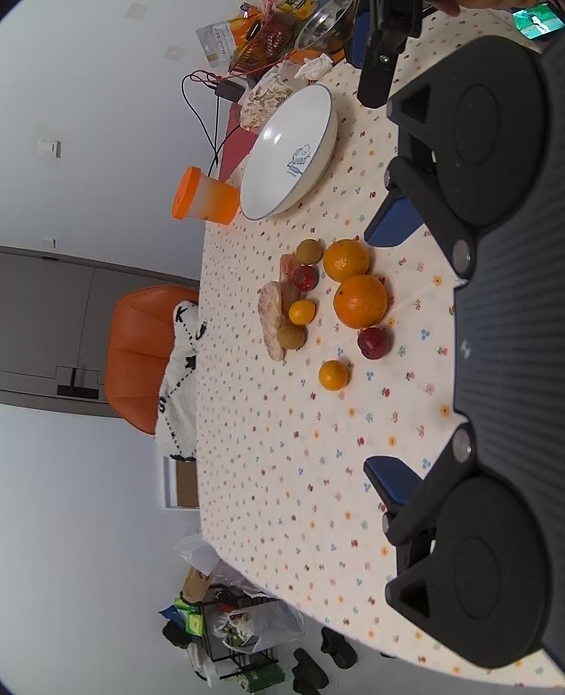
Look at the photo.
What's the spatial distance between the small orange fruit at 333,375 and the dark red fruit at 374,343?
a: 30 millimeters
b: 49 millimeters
b

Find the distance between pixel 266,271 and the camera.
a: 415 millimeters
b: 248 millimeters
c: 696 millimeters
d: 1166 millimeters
a

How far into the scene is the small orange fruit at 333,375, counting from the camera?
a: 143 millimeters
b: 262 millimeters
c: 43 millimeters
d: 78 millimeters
b

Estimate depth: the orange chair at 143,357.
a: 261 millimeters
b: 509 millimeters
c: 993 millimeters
c

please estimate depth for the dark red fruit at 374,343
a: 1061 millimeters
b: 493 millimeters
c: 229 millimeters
c

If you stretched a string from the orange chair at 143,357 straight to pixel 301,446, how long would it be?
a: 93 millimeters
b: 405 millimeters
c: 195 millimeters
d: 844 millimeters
d

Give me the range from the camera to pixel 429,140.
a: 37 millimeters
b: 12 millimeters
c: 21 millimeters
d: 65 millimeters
d

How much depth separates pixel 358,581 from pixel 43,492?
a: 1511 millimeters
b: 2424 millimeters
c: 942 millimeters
c

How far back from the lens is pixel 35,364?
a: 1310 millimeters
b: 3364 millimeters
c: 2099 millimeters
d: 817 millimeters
a

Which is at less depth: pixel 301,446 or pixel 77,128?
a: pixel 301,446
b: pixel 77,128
a

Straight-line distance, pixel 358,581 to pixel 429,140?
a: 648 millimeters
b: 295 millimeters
b

